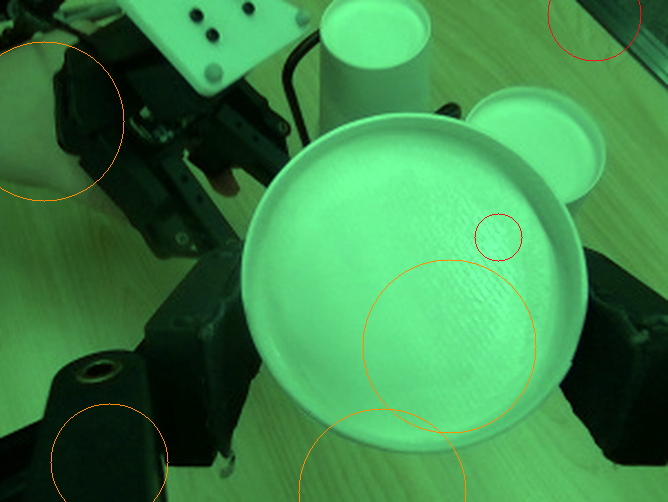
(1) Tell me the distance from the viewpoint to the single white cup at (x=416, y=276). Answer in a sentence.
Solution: Looking through the camera, the single white cup at (x=416, y=276) is about 3.1 in away.
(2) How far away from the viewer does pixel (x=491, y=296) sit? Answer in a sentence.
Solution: From the viewpoint of this photo, pixel (x=491, y=296) is 3.1 in away.
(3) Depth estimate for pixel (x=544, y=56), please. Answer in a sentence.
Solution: The camera sees pixel (x=544, y=56) at a depth of 16.8 in.
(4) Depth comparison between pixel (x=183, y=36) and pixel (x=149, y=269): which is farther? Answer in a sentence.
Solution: Out of pixel (x=183, y=36) and pixel (x=149, y=269), the one further from the camera is pixel (x=149, y=269).
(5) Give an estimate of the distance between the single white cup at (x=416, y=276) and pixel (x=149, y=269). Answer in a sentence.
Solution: distance from the single white cup at (x=416, y=276) to pixel (x=149, y=269) is roughly 13.0 in
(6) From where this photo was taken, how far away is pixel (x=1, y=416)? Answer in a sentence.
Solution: In this image, the depth of pixel (x=1, y=416) is roughly 13.4 in.
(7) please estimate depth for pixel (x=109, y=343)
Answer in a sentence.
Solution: Pixel (x=109, y=343) has a depth from the camera of 13.9 in.
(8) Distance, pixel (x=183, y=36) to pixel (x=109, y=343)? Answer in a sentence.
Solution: The 3D distance between pixel (x=183, y=36) and pixel (x=109, y=343) comes to 10.5 in.
